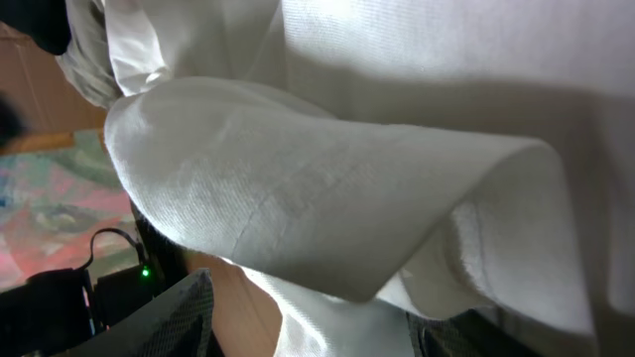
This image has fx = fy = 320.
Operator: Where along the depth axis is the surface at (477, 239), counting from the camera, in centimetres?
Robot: 6.9 cm
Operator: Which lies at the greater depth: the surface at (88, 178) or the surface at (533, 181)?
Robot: the surface at (88, 178)
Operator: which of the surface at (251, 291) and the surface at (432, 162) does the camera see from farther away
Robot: the surface at (251, 291)
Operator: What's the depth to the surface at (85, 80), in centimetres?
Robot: 40.9 cm
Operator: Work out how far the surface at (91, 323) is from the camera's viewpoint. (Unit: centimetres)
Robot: 36.0 cm
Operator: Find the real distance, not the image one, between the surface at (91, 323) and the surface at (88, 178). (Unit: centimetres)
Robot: 59.5 cm
